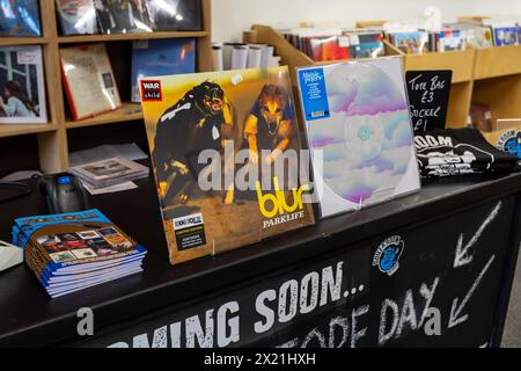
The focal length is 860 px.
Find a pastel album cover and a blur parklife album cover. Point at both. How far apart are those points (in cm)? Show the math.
Pastel album cover: pixel (364, 137), depth ≈ 184.7 cm
Blur parklife album cover: pixel (226, 158), depth ≈ 169.6 cm
Gap across the image ≈ 29.5 cm
Depth gap = 184.7 - 169.6 = 15.1 cm
Straight-line distance = √(gap across the image² + depth gap²) = √(29.5² + 15.1²) = 33.1 cm
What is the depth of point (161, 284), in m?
1.596
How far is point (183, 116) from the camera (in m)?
1.658
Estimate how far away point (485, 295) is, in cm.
222.6
